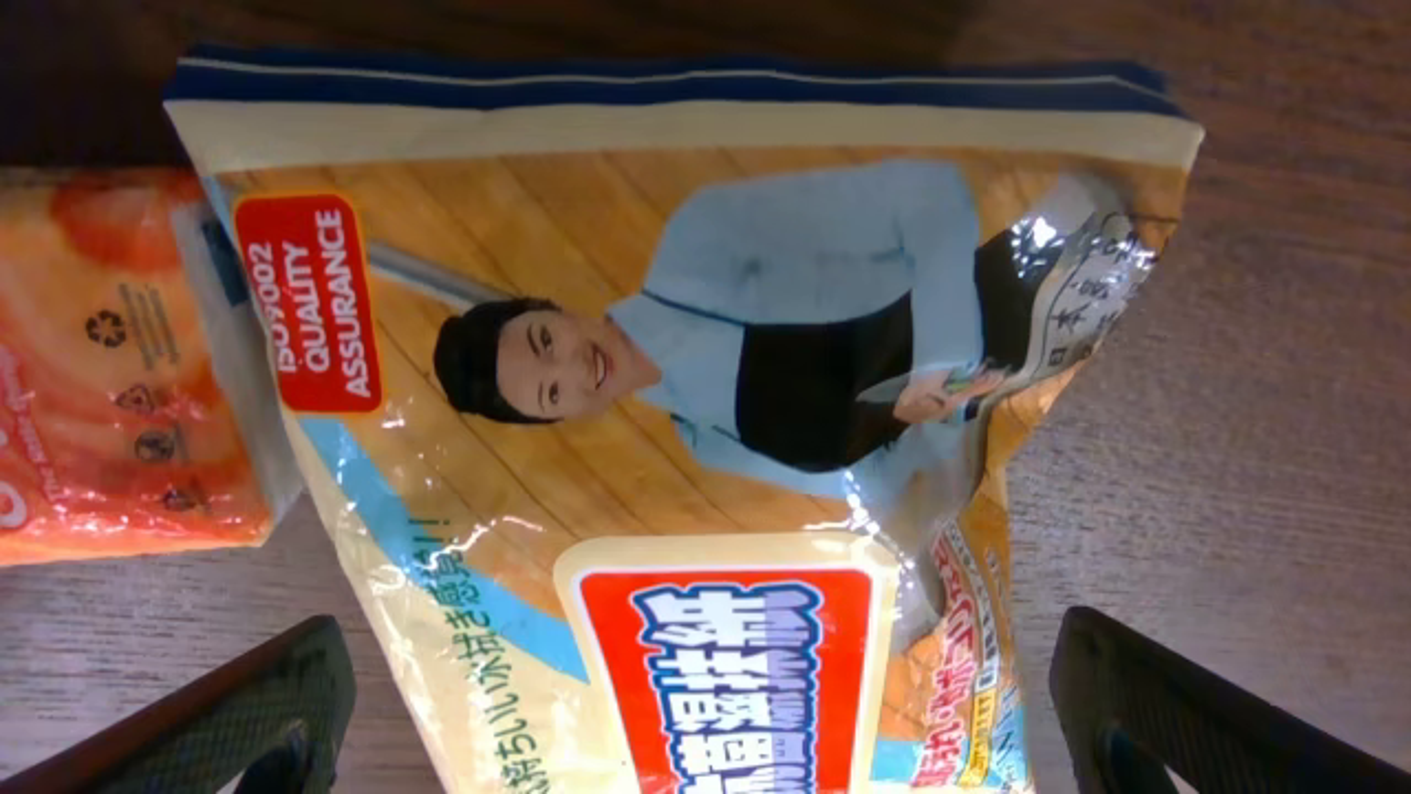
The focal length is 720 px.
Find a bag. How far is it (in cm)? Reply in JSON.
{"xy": [135, 448], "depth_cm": 9.7}
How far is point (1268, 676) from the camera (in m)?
0.19
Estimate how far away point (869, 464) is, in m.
0.10
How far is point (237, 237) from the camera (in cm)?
9.2
